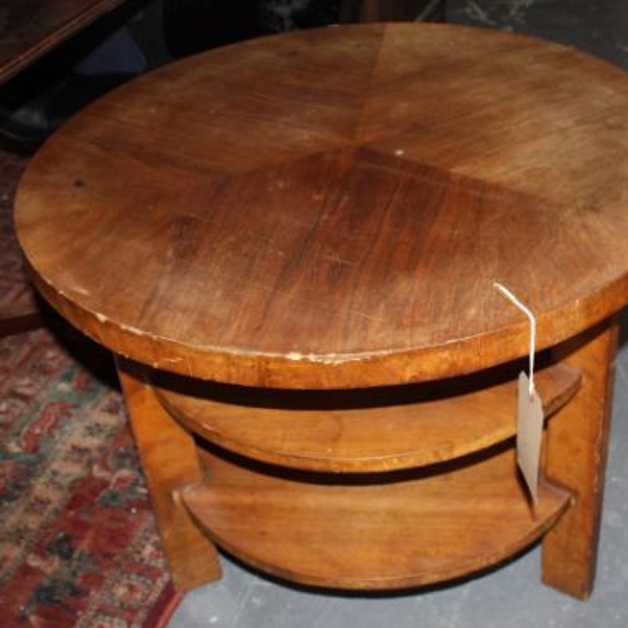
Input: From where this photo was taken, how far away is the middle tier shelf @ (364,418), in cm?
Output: Approximately 160.7 cm.
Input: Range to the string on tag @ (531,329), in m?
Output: It's about 1.408 m away.
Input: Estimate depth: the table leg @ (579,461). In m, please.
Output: Close to 1.689 m.
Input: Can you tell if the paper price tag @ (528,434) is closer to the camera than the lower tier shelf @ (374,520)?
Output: Yes.
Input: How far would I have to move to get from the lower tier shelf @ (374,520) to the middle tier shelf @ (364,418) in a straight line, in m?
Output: Best guess: 0.166 m.
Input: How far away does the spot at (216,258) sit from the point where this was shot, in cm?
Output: It's about 149.9 cm away.
